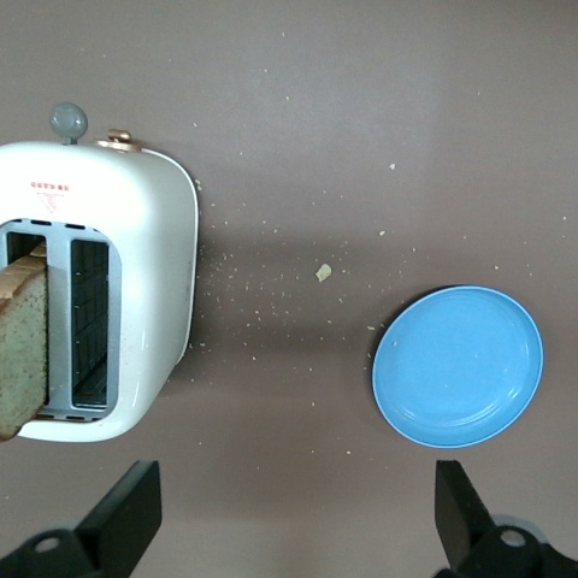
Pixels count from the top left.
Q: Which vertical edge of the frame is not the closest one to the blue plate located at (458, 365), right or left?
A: left
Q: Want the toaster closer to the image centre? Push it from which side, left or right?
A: left
